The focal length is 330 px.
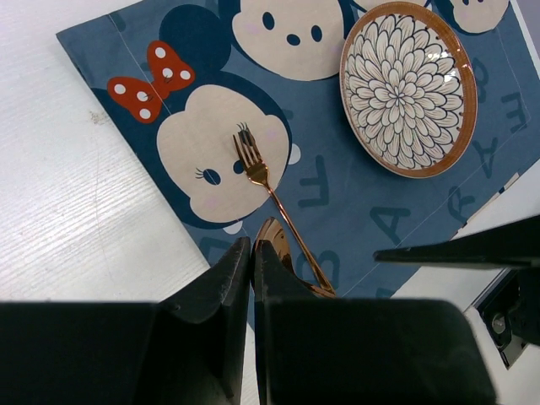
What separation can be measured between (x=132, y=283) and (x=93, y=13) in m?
0.246

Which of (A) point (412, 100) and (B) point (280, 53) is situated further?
(A) point (412, 100)

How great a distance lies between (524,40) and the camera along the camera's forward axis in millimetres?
501

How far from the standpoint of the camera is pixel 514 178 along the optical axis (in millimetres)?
490

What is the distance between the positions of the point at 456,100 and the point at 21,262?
509mm

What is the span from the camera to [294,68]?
14.25 inches

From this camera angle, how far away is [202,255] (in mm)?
324

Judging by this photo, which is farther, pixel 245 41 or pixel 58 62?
pixel 245 41

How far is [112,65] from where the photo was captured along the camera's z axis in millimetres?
295

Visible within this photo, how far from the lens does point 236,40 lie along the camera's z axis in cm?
33.9

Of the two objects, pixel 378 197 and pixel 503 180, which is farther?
pixel 503 180

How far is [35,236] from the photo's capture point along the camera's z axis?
0.274m

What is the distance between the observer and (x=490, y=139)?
1.550 ft

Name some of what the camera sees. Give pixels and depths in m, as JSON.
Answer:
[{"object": "flower-patterned plate", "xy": [409, 89], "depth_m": 0.411}, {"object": "copper fork", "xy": [262, 180], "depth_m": 0.346}]

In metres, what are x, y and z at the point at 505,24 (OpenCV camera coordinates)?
(0.356, -0.272, 0.486)

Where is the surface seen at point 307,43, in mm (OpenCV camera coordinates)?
(46, -185, 368)

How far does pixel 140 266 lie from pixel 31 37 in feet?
0.707

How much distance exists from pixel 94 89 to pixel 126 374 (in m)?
0.319
